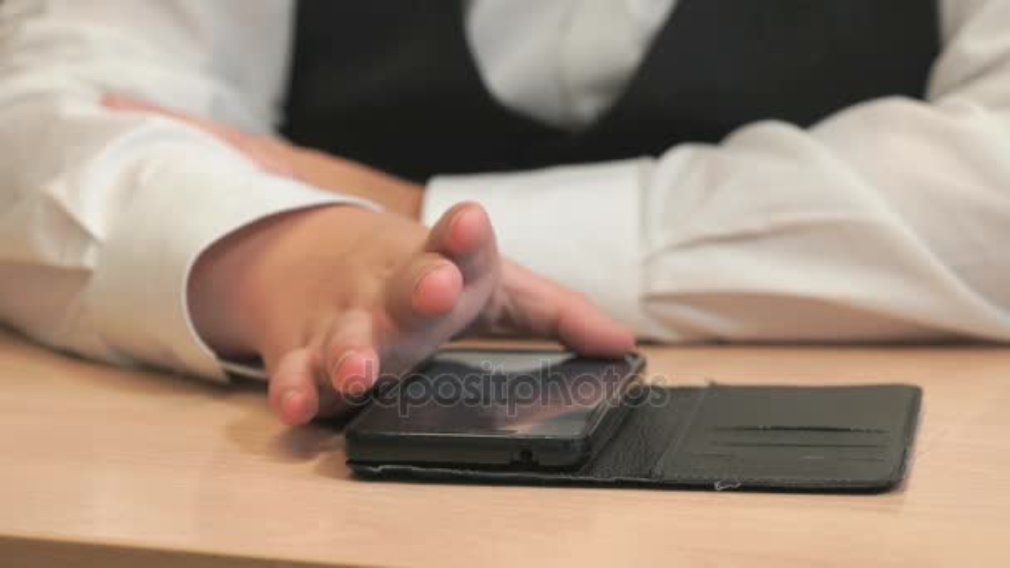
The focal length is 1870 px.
Looking at the smartphone seen at (495, 409) and the shirt cuff seen at (173, 256), the one further back is the shirt cuff.
The depth of pixel (927, 484) is 46.6 cm.
The camera's distance to the black leather phone case seen at (733, 444) comes out to 49.6 cm.
Of the two, pixel (83, 223) and pixel (414, 472), the farther is pixel (83, 223).
The camera sees pixel (990, 15) at a depth of 67.9 cm.
The segment joining the shirt cuff seen at (173, 256) and the smartphone seen at (495, 409) has a length of 14.0 cm.
